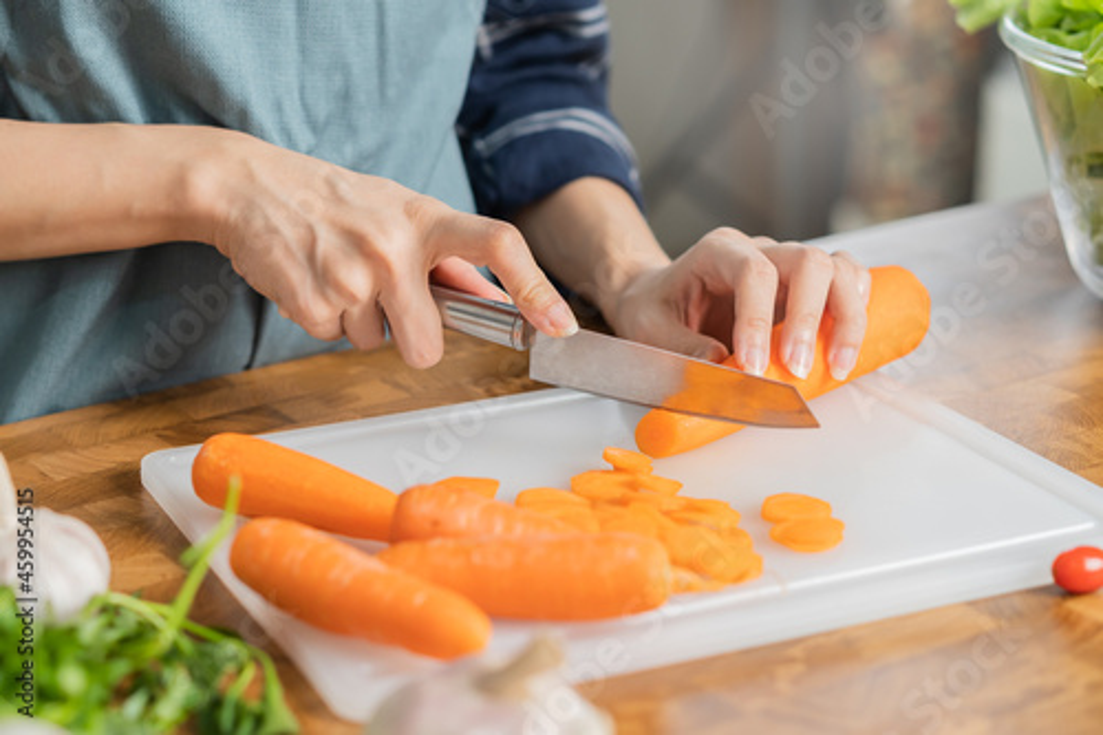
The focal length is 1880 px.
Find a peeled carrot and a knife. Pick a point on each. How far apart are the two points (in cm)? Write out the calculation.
Peeled carrot: pixel (876, 352), depth ≈ 91.0 cm
Knife: pixel (629, 369), depth ≈ 84.1 cm
Offset across the image ≈ 12.3 cm
Depth offset = 91.0 - 84.1 = 6.9 cm
Total distance = √(offset across the image² + depth offset²) = √(12.3² + 6.9²) = 14.1 cm
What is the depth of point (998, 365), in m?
0.944
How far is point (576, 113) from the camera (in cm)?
107.4
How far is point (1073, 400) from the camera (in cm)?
90.0
